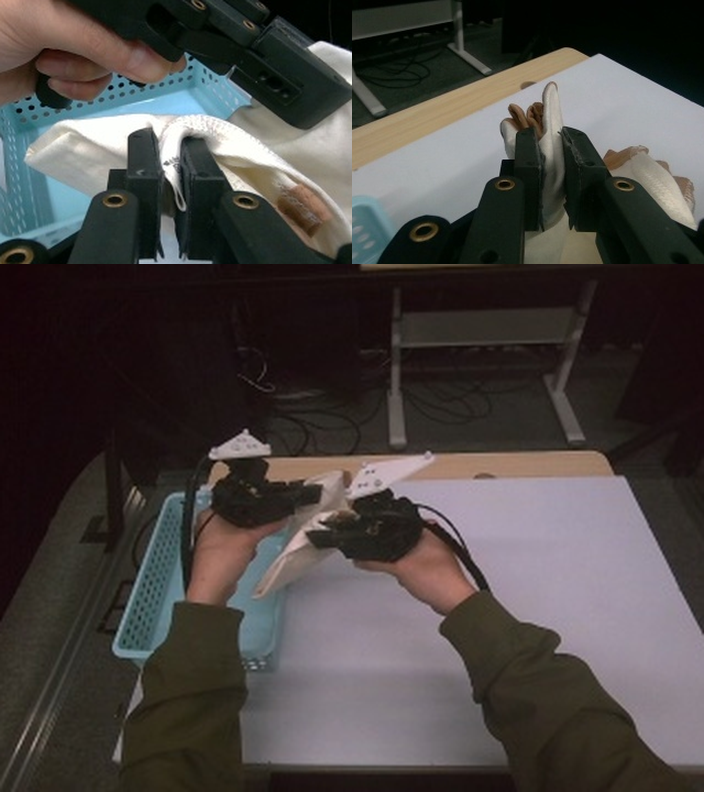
From where this photo was taken, how far away is the basket at 47,193? I need it in cm. Roughly is fine.
Answer: 32 cm
Is the surface at 274,98 more than 6 cm from where the picture was taken? Write 1 for yes and 0 for no.
Answer: 1
What's the distance to the surface at 21,85 from the camera position? I need it in cm. Roughly is fine.
Answer: 15 cm
